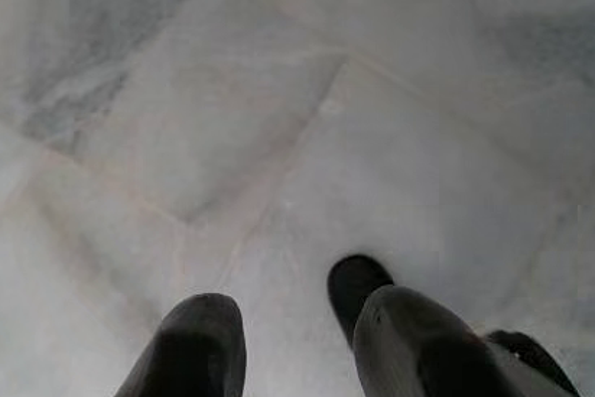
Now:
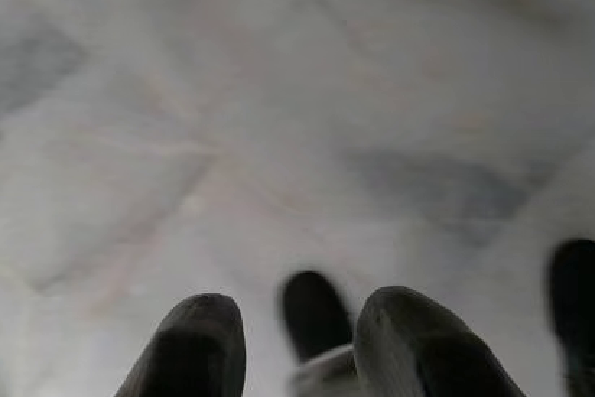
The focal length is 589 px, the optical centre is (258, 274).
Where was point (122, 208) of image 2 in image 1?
[259, 124]
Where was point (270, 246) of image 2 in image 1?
[417, 136]
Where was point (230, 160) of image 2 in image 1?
[363, 56]
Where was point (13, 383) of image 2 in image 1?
hidden
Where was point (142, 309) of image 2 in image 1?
[295, 223]
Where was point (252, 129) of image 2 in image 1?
[381, 19]
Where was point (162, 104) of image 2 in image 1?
[285, 11]
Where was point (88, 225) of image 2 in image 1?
[228, 148]
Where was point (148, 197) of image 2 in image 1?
[284, 108]
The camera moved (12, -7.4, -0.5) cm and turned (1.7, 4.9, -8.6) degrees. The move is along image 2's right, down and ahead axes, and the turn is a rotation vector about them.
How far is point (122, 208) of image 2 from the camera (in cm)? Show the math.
Same point in image 1: (259, 124)
Lens distortion: small
Corrected for the turn = (259, 124) rotated by (-1.7, -4.9, 8.6) degrees = (230, 140)
Parallax in x = 230 - 122 = 108 px
Pixels from centre = 230 - 258 = -28 px
Depth = (focal length * move right - pixels from centre * move ahead) / parallax = (589 * 12 - (-28) * (-0.5)) / 108 = (7068 - 14) / 108 = 7054 / 108 = 65.3 cm
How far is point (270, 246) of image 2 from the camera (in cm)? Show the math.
Same point in image 1: (417, 136)
Lens distortion: small
Corrected for the turn = (417, 136) rotated by (-1.7, -4.9, 8.6) degrees = (380, 178)
Parallax in x = 380 - 270 = 110 px
Pixels from centre = 380 - 258 = 122 px
Depth = (focal length * move right - pixels from centre * move ahead) / parallax = (589 * 12 - 122 * (-0.5)) / 110 = (7068 - (-61)) / 110 = 7129 / 110 = 64.8 cm
